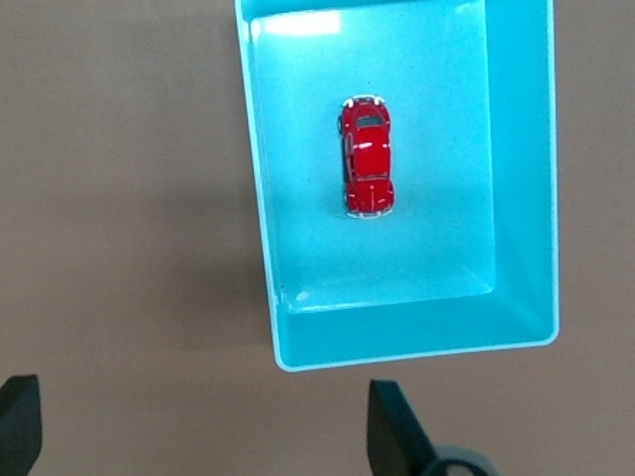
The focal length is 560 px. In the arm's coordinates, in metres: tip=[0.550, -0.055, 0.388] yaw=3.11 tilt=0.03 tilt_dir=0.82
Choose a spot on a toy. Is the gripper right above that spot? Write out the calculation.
Toy: at (362, 120)
Spot straight below the gripper: (239, 196)
Gap right in the picture ~ 0.113 m
Gap up in the picture ~ 0.073 m
Picture right, in the arm's axes = (cos(yaw), sin(yaw)) = (cos(3.11), sin(3.11)) = (-1.000, 0.032)
Picture up, in the arm's axes = (-sin(yaw), cos(yaw)) = (-0.032, -1.000)
Move = gap right * picture right + gap up * picture up = 0.113 * (-1.000, 0.032) + 0.073 * (-0.032, -1.000) = (-0.115, -0.069) m
Target = tip + move = (0.550, -0.055) + (-0.115, -0.069) = (0.435, -0.124) m
Length of the move = sqrt((-0.115)**2 + (-0.069)**2) = 0.134 m
Lined up (within 0.02 m)? 0.134 >= 0.02, so no
